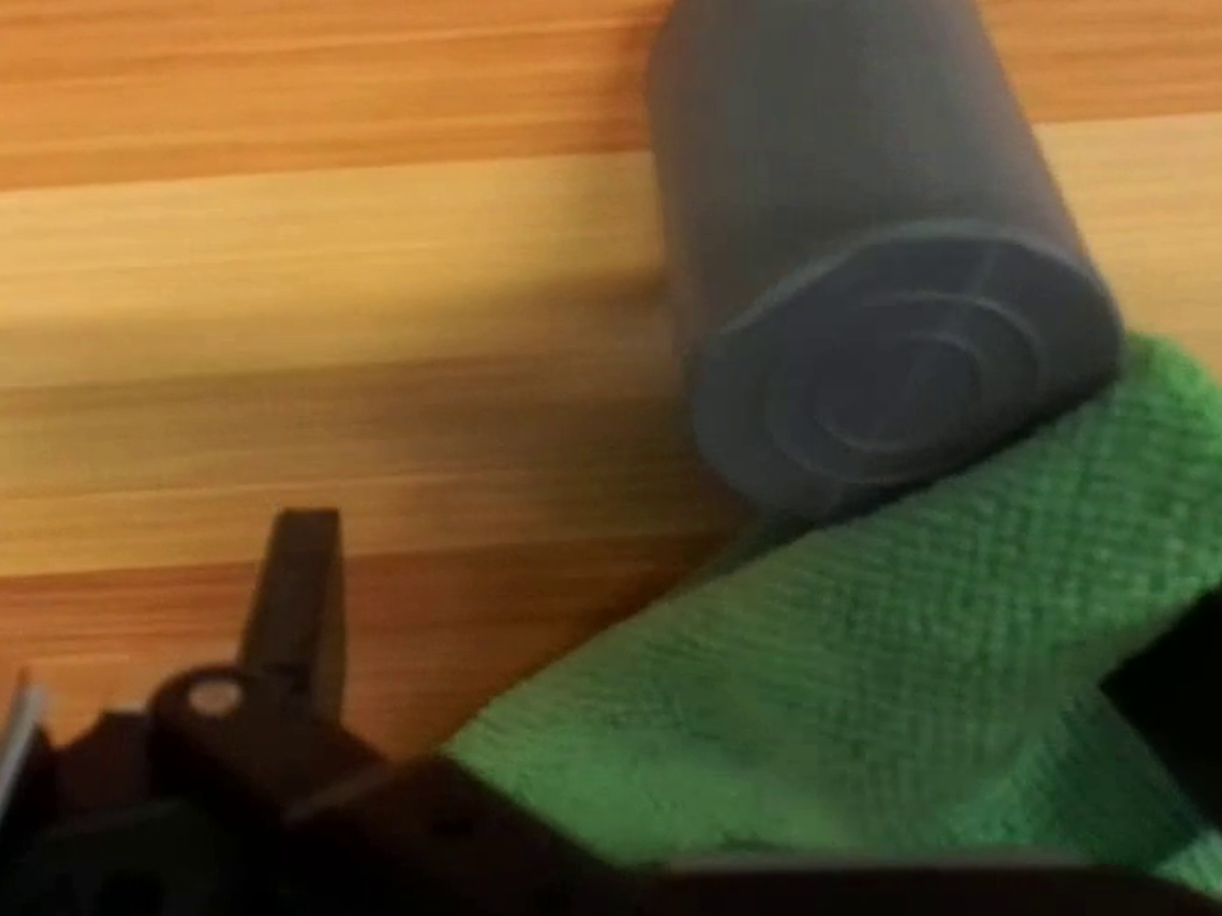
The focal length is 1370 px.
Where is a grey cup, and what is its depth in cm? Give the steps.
Position in the image: (860, 196)
Opposite edges: (676, 286), (1029, 123)
Apparent span = √((1029 − 676)² + (286 − 123)²) = 389 px
Real span ≈ 4.3 cm
Depth = focal length × real span ÷ apparent span = 1370 × 4.3 ÷ 389 = 15.1 cm
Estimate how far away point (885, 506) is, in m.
0.15
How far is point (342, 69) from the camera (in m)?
0.20
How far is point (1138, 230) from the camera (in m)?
0.20
